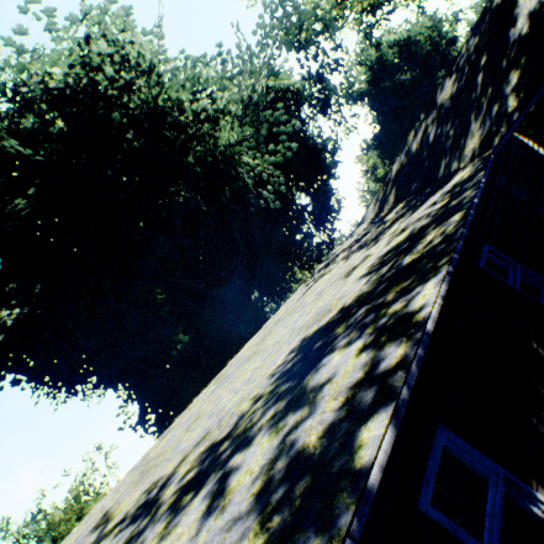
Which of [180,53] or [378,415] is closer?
[378,415]

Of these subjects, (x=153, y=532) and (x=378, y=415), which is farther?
(x=153, y=532)

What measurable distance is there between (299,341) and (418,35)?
289 feet

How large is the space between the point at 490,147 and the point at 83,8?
13873mm

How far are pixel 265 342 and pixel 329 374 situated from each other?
4842 millimetres

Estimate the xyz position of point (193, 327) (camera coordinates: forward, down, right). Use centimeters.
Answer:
(2173, 307, -430)

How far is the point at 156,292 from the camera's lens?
73.1 feet

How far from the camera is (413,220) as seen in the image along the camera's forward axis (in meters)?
8.02

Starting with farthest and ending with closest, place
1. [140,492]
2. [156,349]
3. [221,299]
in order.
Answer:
1. [221,299]
2. [156,349]
3. [140,492]

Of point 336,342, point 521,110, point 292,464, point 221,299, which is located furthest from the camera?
point 221,299

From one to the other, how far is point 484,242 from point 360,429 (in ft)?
22.4

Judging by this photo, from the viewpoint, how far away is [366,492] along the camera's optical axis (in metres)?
2.23

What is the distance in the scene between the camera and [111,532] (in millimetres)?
4994

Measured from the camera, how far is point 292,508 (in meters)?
2.44

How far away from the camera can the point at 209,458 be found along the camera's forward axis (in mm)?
4604

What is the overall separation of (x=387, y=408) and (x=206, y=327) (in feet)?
69.7

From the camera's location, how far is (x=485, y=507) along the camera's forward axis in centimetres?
716

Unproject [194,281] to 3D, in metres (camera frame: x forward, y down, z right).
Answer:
(23.73, 0.62, -4.62)

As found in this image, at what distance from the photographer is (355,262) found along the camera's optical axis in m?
8.97

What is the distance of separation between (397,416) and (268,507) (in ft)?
3.54

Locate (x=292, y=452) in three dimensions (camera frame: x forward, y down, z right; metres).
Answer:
(3.11, 1.43, 0.17)

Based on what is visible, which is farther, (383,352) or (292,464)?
(383,352)

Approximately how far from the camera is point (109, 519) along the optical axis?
5.62m
